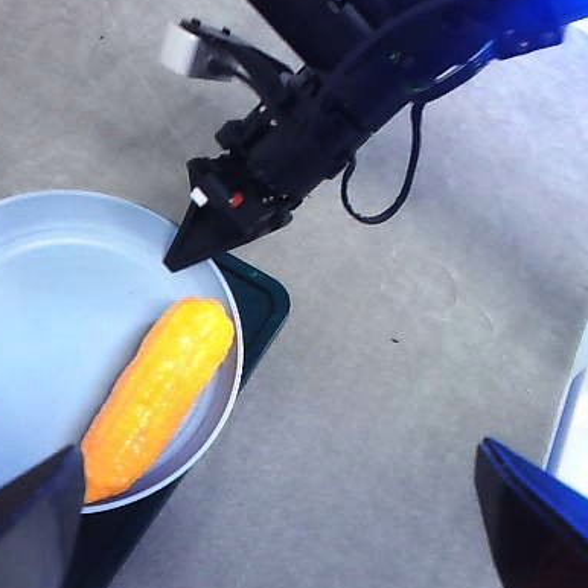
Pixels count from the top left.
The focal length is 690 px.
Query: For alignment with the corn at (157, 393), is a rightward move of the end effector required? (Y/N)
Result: N
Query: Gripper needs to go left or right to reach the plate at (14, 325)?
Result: left
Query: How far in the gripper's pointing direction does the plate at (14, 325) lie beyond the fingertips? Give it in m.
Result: around 0.323 metres
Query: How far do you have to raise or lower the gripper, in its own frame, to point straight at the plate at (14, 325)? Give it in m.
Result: 0.110 metres down
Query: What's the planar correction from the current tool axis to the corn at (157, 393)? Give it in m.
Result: 0.076 metres left and 0.130 metres down
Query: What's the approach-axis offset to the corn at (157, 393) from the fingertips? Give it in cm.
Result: around 26.2 centimetres
